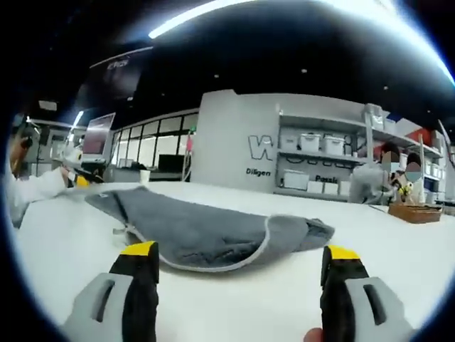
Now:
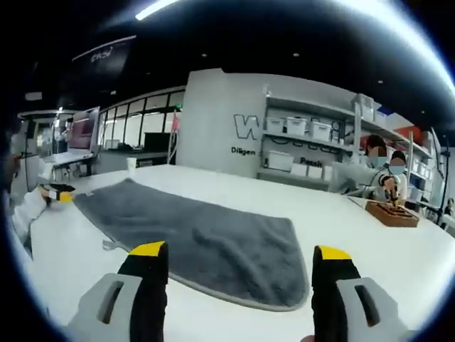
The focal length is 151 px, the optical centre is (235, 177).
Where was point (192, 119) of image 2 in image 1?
[206, 140]
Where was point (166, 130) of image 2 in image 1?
[180, 152]
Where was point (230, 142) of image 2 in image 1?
[245, 164]
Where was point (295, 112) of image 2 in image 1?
[308, 129]
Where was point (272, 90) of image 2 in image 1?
[284, 108]
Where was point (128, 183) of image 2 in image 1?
[141, 190]
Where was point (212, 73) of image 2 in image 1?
[224, 94]
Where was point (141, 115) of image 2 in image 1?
[155, 137]
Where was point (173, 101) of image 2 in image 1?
[186, 124]
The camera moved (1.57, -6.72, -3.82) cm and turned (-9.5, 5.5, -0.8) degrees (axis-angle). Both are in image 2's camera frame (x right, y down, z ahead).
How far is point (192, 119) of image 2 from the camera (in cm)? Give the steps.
Match in image 1: (206, 140)
Lens distortion: too large to triangulate
Depth by eye ≈ 281.7 cm
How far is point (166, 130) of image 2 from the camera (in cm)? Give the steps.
Match in image 1: (180, 152)
Lens distortion: too large to triangulate
Depth by eye ≈ 368.7 cm
